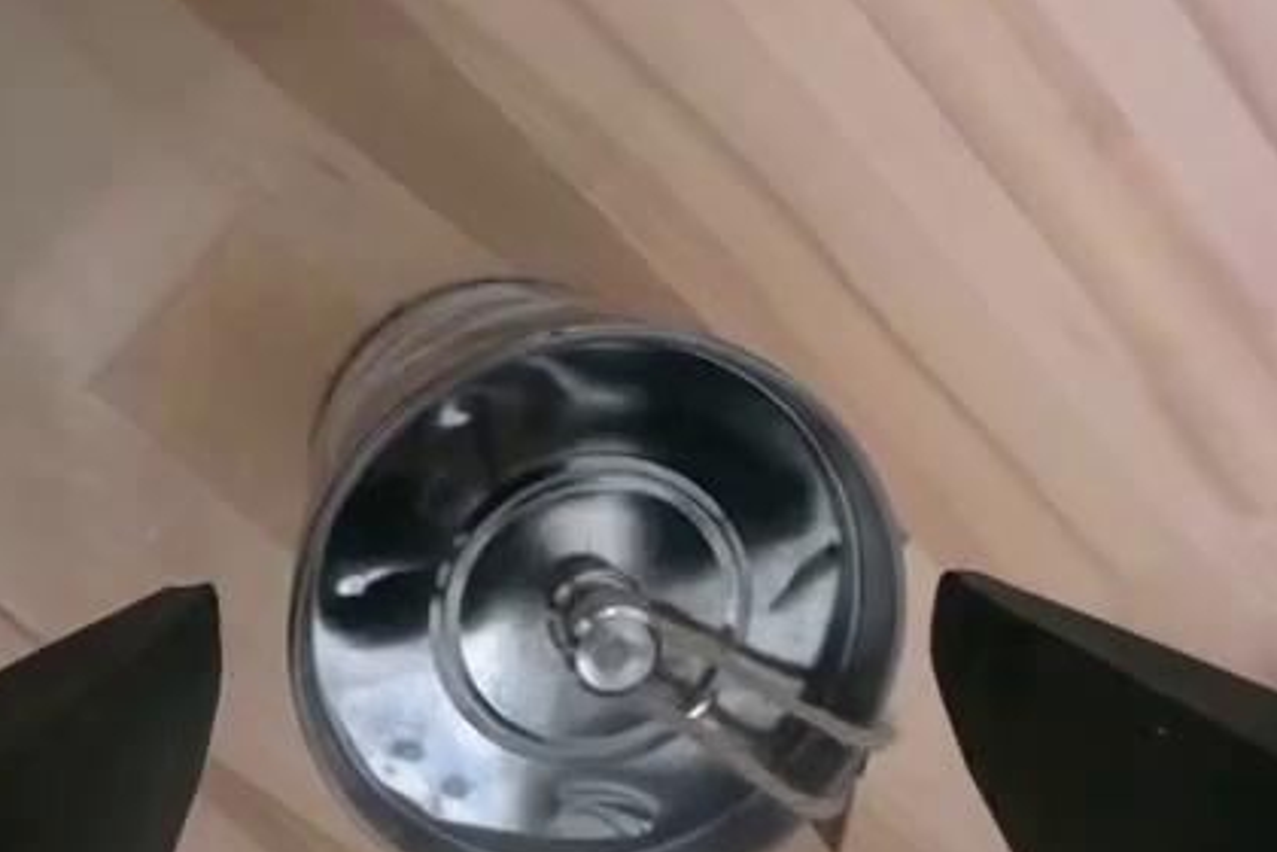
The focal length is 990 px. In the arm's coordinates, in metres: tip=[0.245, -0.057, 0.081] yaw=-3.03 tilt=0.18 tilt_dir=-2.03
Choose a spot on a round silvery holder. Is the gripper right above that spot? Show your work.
Round silvery holder: pixel (579, 625)
Where the gripper would land: (573, 584)
Error right in the picture ≈ 0.001 m
Error up in the picture ≈ -0.004 m
Picture right, in the arm's axes = (cos(yaw), sin(yaw)) = (cos(-3.03), sin(-3.03)) = (-0.994, -0.111)
Picture up, in the arm's axes = (-sin(yaw), cos(yaw)) = (0.111, -0.994)
Move = error right × picture right + error up × picture up = 0.001 × (-0.994, -0.111) + (-0.004) × (0.111, -0.994) = (-0.001, 0.004) m
New position = tip + move = (0.245, -0.057) + (-0.001, 0.004) = (0.244, -0.053) m
Length of the move = √((-0.001)² + 0.004²) = 0.004 m
Lined up (within 0.02 m)? 0.004 < 0.02, so yes
